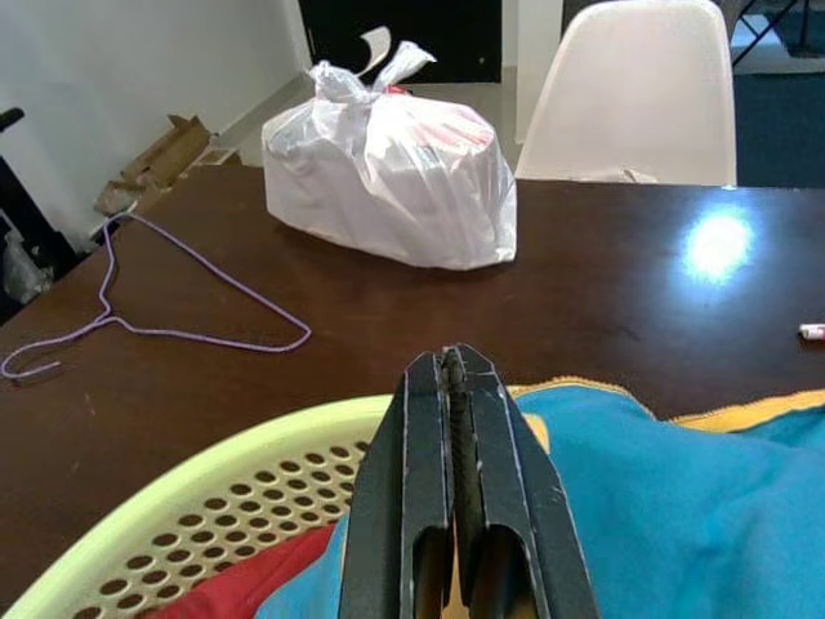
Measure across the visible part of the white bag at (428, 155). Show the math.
Real size ≈ 20.8 cm
Edges: (282, 113), (515, 180)
Apparent size = √((515 − 282)² + (180 − 113)²) = 242 px
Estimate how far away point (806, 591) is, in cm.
13.8
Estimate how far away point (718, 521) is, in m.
0.156
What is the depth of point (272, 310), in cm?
43.9
